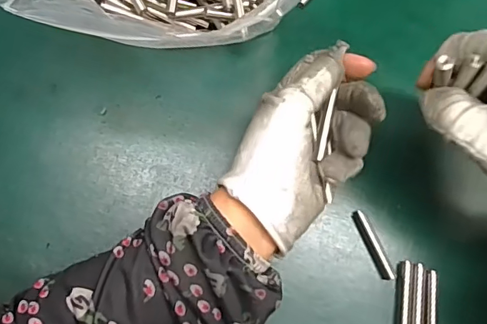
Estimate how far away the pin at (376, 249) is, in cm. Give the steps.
Opposite edges: (355, 210), (390, 280)
Real size ≈ 5.3 cm
Size in pixels = √((390 − 355)² + (280 − 210)²) = 78 px
Focal length ≈ 480 px
Depth = focal length × real size ÷ size in pixels = 480 × 5.3 ÷ 78 = 32.6 cm
